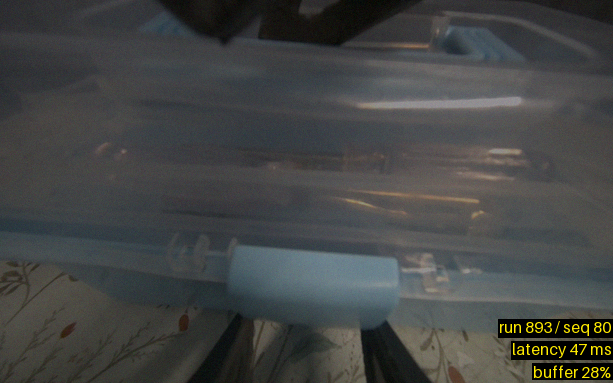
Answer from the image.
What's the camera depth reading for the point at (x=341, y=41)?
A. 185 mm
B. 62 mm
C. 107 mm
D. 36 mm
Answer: B
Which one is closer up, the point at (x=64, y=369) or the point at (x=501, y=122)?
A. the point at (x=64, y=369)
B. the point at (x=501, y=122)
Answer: B
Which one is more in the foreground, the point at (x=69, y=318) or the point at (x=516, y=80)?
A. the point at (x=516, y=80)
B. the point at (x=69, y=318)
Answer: A
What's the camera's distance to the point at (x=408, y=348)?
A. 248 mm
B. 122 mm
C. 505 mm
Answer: B
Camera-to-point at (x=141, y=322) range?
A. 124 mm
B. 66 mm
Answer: A
